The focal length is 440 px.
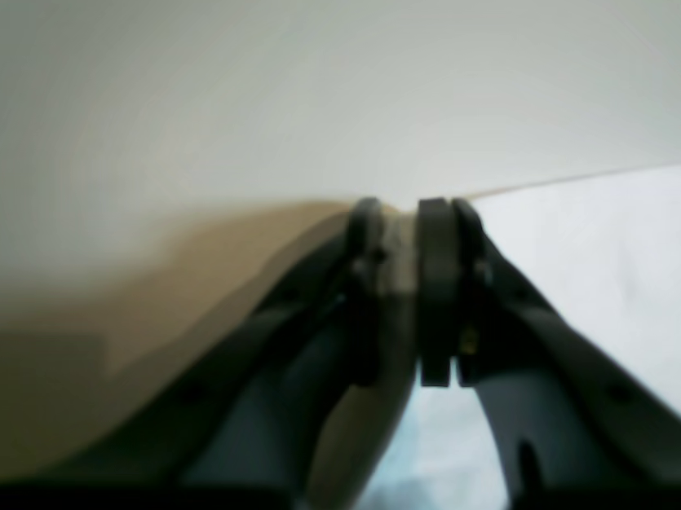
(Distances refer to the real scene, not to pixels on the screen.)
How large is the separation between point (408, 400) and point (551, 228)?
2.49 inches

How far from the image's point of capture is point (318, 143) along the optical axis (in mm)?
117

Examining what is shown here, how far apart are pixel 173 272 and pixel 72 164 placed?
3.4cm

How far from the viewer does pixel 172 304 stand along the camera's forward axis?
0.375 feet

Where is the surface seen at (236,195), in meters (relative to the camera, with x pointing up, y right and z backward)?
(0.015, -0.025, -0.115)

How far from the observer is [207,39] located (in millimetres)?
117

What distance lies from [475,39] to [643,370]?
4.33 inches

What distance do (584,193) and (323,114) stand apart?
7.8 cm

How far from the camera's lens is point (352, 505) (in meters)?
0.117

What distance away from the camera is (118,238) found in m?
0.114

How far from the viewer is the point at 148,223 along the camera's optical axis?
0.375ft

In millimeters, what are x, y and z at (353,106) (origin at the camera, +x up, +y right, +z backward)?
(39, 4, -118)

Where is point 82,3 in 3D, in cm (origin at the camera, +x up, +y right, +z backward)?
(6.1, -6.1, -11.6)

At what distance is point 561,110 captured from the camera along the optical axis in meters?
0.121

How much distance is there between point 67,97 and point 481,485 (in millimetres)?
144

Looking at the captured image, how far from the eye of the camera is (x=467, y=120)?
0.392 feet

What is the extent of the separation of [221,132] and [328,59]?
0.110 feet

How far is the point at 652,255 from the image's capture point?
0.123 metres
